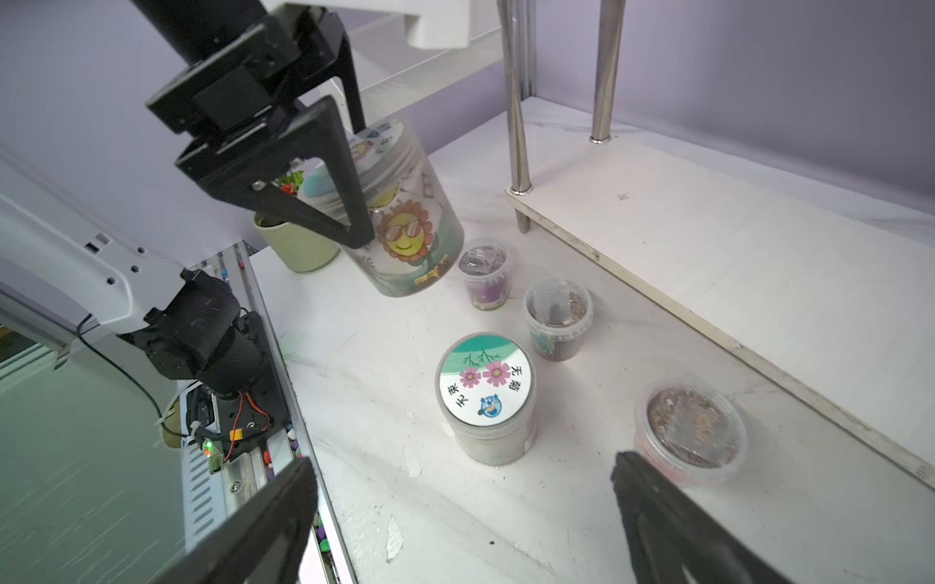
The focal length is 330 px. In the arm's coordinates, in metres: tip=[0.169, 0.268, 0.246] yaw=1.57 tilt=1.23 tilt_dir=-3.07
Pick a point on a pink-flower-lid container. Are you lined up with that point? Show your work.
Pink-flower-lid container: pixel (485, 375)
Where the gripper would land if it went straight down: (518, 567)
Gap right in the picture ≈ -0.010 m
Gap up in the picture ≈ 0.108 m
Picture right, in the arm's axes = (cos(yaw), sin(yaw)) = (cos(1.57), sin(1.57)) = (0.001, 1.000)
Picture up, in the arm's axes = (-sin(yaw), cos(yaw)) = (-1.000, 0.001)
Move = gap right × picture right + gap up × picture up = -0.010 × (0.001, 1.000) + 0.108 × (-1.000, 0.001) = (-0.108, -0.010) m
New position = tip + move = (0.169, 0.268) + (-0.108, -0.010) = (0.061, 0.258) m
Distance to move = √((-0.108)² + (-0.010)²) = 0.108 m
Lined up (within 0.02 m)? 0.108 ≥ 0.02, so no
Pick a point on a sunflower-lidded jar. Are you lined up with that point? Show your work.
Sunflower-lidded jar: pixel (414, 250)
Where the gripper would land if it went straight down: (518, 567)
Gap right in the picture ≈ -0.040 m
Gap up in the picture ≈ 0.135 m
Picture right, in the arm's axes = (cos(yaw), sin(yaw)) = (cos(1.57), sin(1.57)) = (0.001, 1.000)
Picture up, in the arm's axes = (-sin(yaw), cos(yaw)) = (-1.000, 0.001)
Move = gap right × picture right + gap up × picture up = -0.040 × (0.001, 1.000) + 0.135 × (-1.000, 0.001) = (-0.135, -0.040) m
New position = tip + move = (0.169, 0.268) + (-0.135, -0.040) = (0.034, 0.228) m
Distance to move = √((-0.135)² + (-0.040)²) = 0.141 m
Lined up (within 0.02 m)? 0.141 ≥ 0.02, so no
